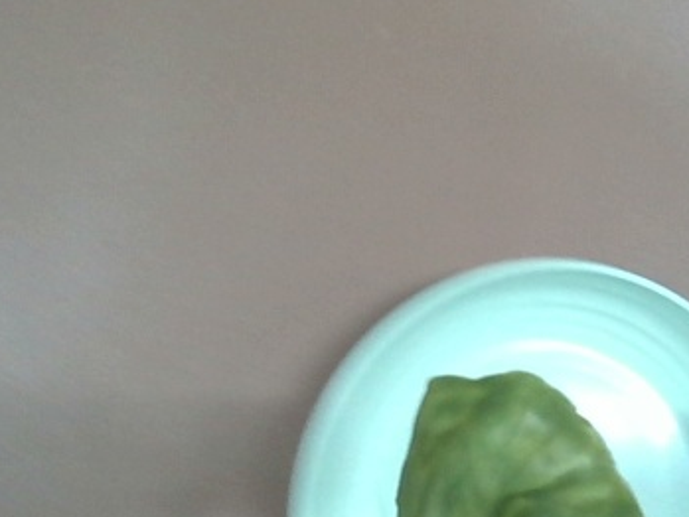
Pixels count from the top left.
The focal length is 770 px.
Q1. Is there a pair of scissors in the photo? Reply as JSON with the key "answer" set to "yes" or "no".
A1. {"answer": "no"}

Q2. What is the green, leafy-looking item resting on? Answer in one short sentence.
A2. The green, leafy-looking item is resting on a mint-coloured plate.

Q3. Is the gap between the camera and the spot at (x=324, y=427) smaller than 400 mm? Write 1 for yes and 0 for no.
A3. 1

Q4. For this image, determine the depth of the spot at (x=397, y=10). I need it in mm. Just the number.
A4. 335

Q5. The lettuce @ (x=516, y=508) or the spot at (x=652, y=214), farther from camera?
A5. spot at (x=652, y=214)

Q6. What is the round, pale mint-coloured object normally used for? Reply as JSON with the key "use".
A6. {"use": "holding or serving food"}

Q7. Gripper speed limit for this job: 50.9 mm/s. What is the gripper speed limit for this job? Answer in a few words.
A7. 50.9 mm/s

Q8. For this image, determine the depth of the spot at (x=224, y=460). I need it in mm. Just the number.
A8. 301

